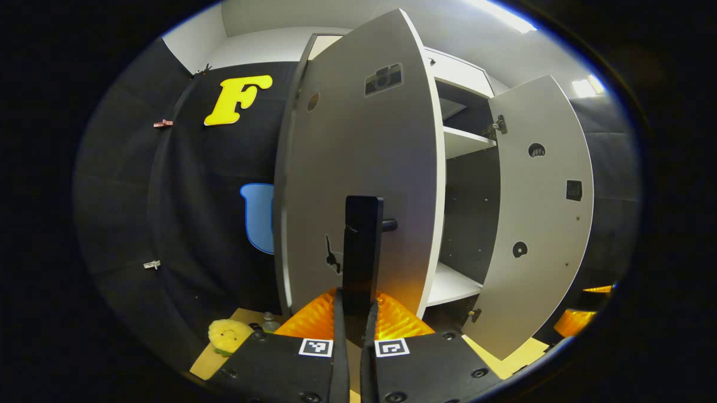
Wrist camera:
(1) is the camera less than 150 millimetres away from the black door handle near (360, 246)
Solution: yes
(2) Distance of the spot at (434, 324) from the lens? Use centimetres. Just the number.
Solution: 46.5
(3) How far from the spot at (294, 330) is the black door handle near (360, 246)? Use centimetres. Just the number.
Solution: 6.6
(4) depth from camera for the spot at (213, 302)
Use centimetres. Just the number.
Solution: 52.2
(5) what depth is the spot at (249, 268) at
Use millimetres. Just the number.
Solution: 585
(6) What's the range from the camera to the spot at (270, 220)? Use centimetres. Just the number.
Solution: 61.4
